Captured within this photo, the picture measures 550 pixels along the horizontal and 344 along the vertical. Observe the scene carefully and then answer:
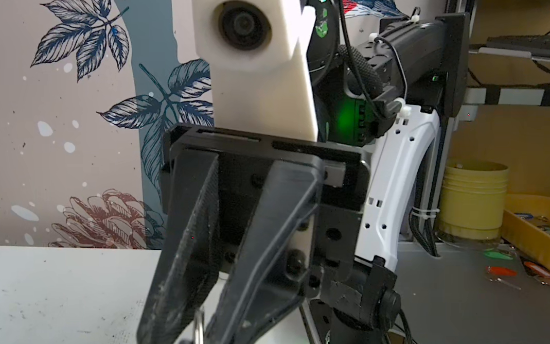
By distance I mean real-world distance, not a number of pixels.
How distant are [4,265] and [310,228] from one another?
0.711 metres

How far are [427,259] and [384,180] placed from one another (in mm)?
390

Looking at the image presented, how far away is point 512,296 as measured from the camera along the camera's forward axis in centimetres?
70.3

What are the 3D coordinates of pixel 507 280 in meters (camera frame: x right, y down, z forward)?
(0.401, 0.180, 0.748)

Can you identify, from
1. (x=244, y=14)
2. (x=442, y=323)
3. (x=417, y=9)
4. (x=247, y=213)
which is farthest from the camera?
(x=417, y=9)

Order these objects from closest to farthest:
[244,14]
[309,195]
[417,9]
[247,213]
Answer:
[244,14] < [309,195] < [247,213] < [417,9]

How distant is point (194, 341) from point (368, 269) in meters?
0.385

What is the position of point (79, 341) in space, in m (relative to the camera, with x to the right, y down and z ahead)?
(-0.287, 0.235, 0.470)

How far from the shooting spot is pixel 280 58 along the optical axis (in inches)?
4.75

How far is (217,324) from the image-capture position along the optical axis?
0.359 ft

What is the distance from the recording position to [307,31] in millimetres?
142

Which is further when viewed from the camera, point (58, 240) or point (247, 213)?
point (58, 240)

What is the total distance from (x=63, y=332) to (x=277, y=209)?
1.692 ft

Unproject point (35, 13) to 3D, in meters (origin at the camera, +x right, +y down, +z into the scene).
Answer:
(-0.452, -0.281, 0.564)

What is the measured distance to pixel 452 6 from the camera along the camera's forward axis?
2.285ft

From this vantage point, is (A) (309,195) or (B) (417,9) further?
(B) (417,9)

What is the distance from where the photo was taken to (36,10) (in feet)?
1.845

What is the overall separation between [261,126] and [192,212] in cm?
5.8

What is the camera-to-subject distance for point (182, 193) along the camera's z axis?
0.141m

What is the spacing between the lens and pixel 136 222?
0.742m

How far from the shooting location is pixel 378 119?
275 mm

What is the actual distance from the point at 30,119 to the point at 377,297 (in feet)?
2.256

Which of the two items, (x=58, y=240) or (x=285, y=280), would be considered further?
(x=58, y=240)
